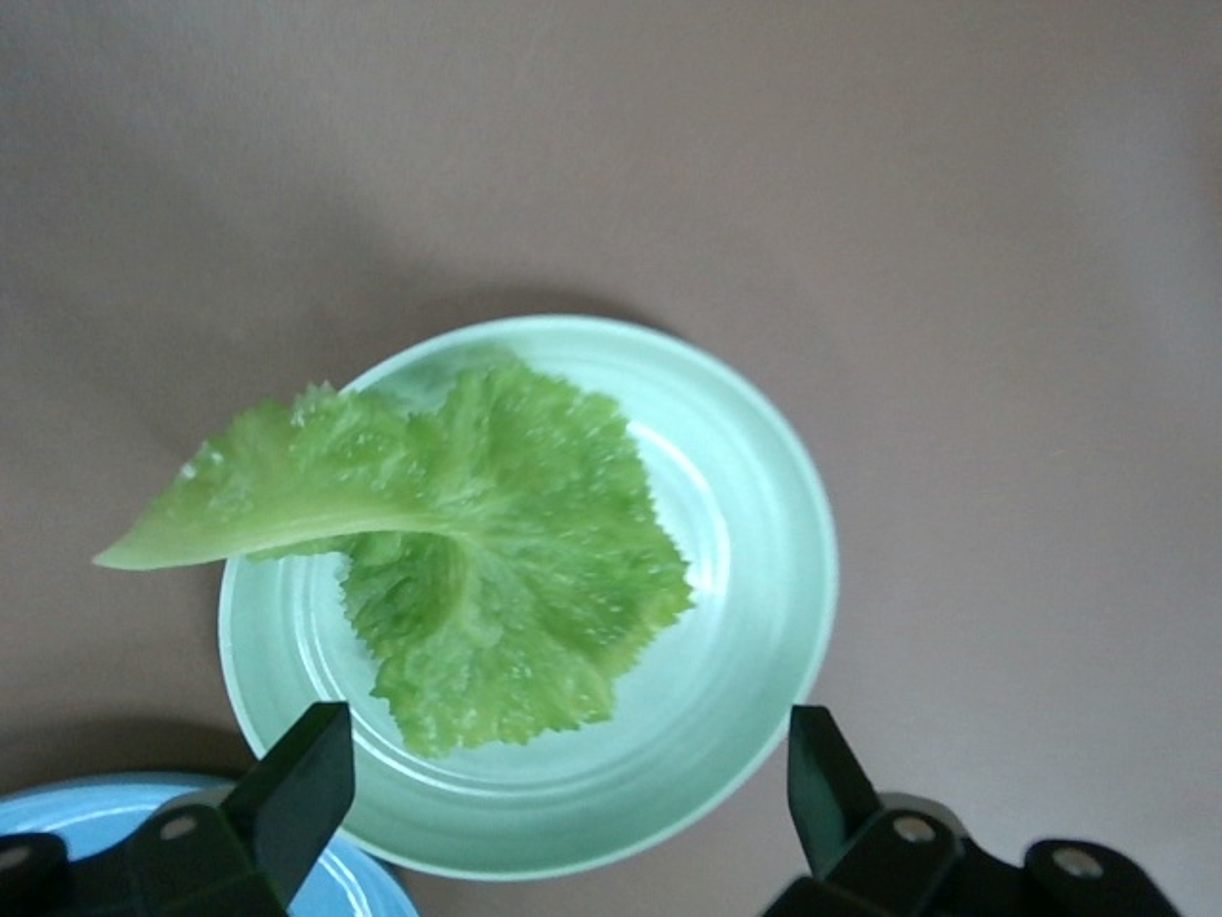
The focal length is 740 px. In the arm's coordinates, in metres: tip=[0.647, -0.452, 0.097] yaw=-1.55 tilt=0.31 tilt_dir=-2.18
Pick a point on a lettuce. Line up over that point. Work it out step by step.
Lettuce: at (516, 574)
Going straight down, the gripper lands at: (522, 597)
Error right in the image ≈ -0.001 m
Error up in the image ≈ 0.008 m
Image right, in the arm's axes = (cos(yaw), sin(yaw)) = (cos(-1.55), sin(-1.55)) = (0.021, -1.000)
Image up, in the arm's axes = (-sin(yaw), cos(yaw)) = (1.000, 0.021)
Move = error right × image right + error up × image up = -0.001 × (0.021, -1.000) + 0.008 × (1.000, 0.021) = (0.008, 0.001) m
Goal = tip + move = (0.647, -0.452) + (0.008, 0.001) = (0.655, -0.451) m
Distance to move = √(0.008² + 0.001²) = 0.008 m
Lined up already (within 0.02 m)? 0.008 < 0.02, so yes
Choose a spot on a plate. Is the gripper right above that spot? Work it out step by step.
Plate: at (562, 803)
Going straight down, the gripper lands at: (522, 597)
Error right in the image ≈ 0.011 m
Error up in the image ≈ -0.090 m
Image right, in the arm's axes = (cos(yaw), sin(yaw)) = (cos(-1.55), sin(-1.55)) = (0.021, -1.000)
Image up, in the arm's axes = (-sin(yaw), cos(yaw)) = (1.000, 0.021)
Move = error right × image right + error up × image up = 0.011 × (0.021, -1.000) + (-0.090) × (1.000, 0.021) = (-0.090, -0.013) m
Goal = tip + move = (0.647, -0.452) + (-0.090, -0.013) = (0.557, -0.465) m
Distance to move = √((-0.090)² + (-0.013)²) = 0.091 m
Lined up (within 0.02 m)? 0.091 ≥ 0.02, so no
